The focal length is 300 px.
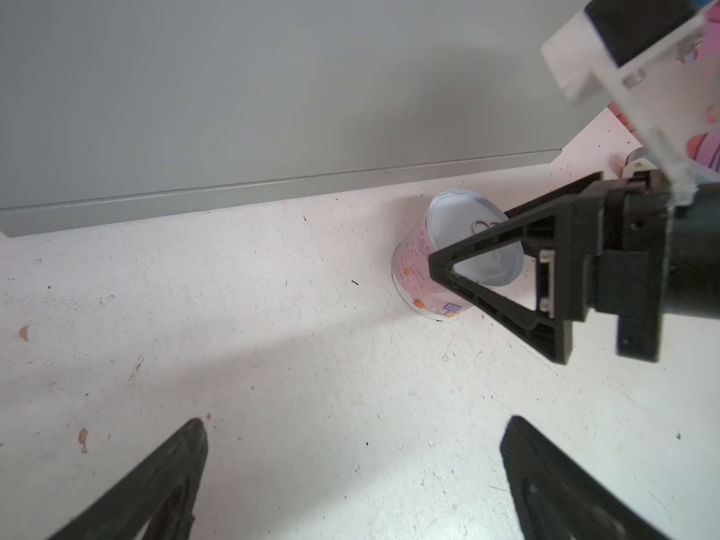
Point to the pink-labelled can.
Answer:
(422,266)

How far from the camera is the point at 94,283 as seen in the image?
0.582 feet

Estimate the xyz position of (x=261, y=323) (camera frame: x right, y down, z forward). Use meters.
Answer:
(-0.065, 0.033, 0.199)

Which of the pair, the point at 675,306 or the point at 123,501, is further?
the point at 675,306

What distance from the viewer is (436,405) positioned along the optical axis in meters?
0.213

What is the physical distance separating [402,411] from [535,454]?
0.444 feet

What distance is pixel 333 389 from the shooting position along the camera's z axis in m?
0.195

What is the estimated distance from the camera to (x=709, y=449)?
0.274 metres

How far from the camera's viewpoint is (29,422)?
0.473 ft

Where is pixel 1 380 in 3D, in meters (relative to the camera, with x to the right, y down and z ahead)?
(-0.179, 0.051, 0.147)

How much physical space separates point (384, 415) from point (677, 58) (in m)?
0.218

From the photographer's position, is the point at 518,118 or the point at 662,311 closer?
the point at 662,311

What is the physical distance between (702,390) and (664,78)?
0.328 meters

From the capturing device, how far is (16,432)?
14.1 centimetres

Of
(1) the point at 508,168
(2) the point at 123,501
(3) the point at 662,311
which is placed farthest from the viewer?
(1) the point at 508,168

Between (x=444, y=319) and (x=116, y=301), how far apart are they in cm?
22.3

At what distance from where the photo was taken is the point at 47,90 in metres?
0.125

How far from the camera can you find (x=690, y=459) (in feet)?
0.861
